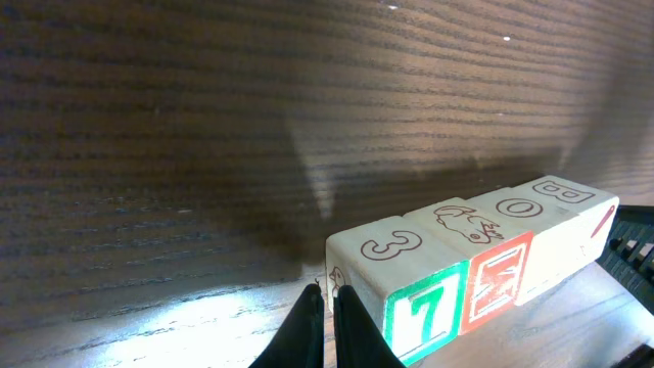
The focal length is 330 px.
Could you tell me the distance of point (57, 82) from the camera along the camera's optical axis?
0.060 metres

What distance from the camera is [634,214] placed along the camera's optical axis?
0.147 meters

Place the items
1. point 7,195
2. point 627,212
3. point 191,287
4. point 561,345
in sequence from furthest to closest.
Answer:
point 561,345
point 627,212
point 191,287
point 7,195

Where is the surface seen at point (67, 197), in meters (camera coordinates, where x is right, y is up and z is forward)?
(-0.053, -0.003, 0.067)

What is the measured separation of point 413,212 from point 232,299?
6.7 cm

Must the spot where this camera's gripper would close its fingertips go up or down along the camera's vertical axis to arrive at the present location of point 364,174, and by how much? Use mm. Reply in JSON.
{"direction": "up", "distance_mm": 37}

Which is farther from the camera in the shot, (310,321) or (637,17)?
(637,17)

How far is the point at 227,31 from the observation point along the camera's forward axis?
71mm

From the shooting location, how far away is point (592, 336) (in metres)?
0.305

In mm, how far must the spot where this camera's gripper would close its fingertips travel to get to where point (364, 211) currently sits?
31

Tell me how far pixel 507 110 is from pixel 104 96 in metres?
0.131

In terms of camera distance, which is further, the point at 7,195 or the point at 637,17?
the point at 637,17

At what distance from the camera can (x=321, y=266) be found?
0.108m

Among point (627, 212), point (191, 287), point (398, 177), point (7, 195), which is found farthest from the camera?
point (627, 212)

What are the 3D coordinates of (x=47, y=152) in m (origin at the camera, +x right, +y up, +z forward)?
(-0.054, 0.006, 0.063)

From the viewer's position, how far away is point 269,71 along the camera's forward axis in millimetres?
78

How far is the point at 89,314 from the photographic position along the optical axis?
7.7 cm

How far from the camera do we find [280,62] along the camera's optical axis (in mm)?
79

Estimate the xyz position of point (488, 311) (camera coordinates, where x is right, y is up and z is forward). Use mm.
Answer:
(51, -41, 106)

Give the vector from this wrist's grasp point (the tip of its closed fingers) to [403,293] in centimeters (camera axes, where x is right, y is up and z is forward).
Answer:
(1.9, 0.7, -1.3)

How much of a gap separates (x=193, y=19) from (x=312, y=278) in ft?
0.259

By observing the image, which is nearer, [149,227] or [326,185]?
[149,227]

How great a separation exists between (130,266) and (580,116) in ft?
0.634

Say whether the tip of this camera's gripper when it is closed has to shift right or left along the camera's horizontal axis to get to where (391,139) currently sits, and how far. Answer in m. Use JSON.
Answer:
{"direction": "right", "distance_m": 0.020}

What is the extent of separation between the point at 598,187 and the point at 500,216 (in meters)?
0.128

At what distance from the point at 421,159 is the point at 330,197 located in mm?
36

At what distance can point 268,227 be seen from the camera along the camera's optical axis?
93 millimetres
